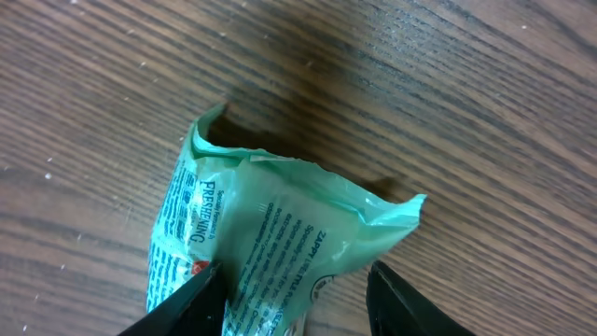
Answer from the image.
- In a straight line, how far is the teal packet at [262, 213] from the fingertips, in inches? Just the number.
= 1.0
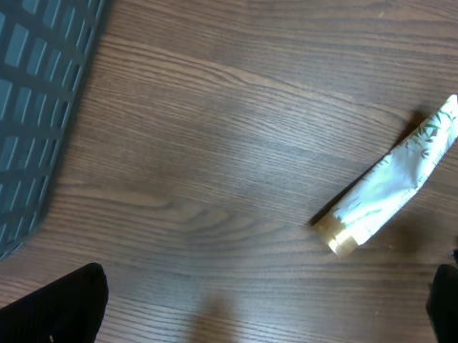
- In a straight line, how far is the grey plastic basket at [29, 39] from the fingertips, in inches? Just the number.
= 9.4
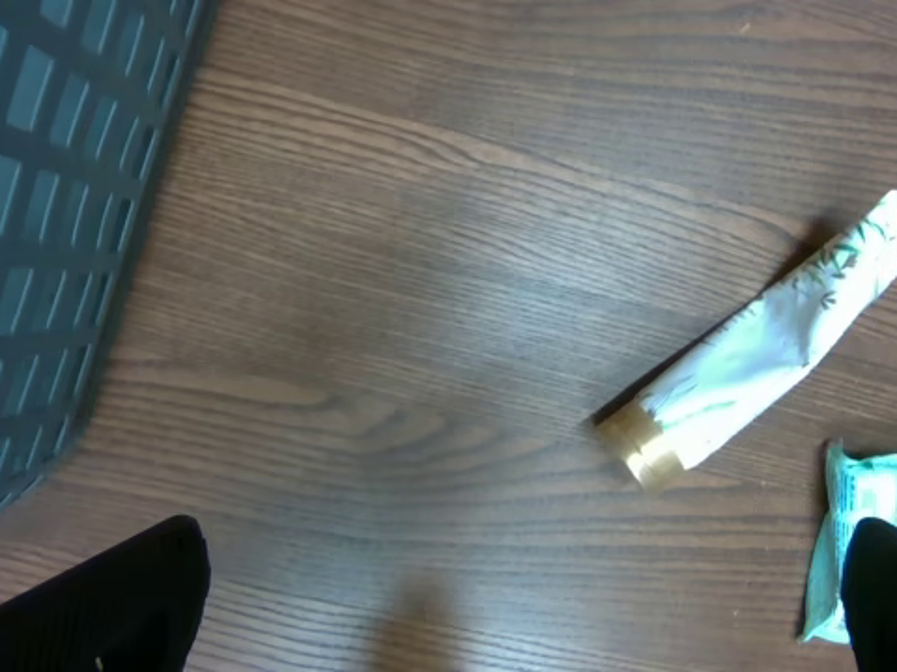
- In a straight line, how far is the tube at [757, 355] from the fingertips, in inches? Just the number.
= 11.0
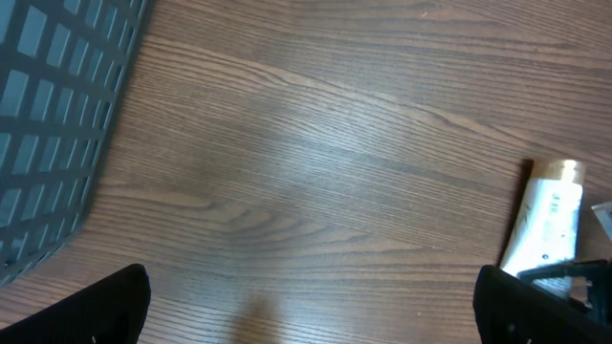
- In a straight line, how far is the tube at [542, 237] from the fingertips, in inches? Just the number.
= 14.5
